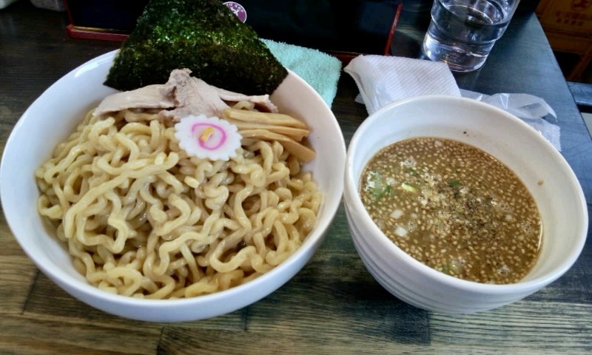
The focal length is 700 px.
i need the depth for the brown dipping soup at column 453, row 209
The range from the camera to the brown dipping soup at column 453, row 209 is 43.3cm.
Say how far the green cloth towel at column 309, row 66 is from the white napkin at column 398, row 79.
distance from the green cloth towel at column 309, row 66 to the white napkin at column 398, row 79 is roughly 7.5cm
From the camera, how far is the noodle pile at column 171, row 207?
The z-distance from the camera to the noodle pile at column 171, row 207 is 43.7cm.
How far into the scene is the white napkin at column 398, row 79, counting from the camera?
The range from the camera to the white napkin at column 398, row 79 is 58.2cm.
